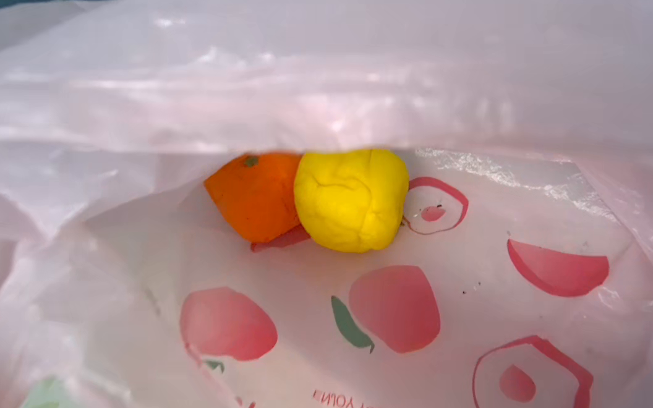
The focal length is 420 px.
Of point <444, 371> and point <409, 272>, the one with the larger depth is point <409, 272>.
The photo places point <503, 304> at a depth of twenty-four centimetres.
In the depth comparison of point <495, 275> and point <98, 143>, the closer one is point <98, 143>.
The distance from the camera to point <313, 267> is twenty-eight centimetres.
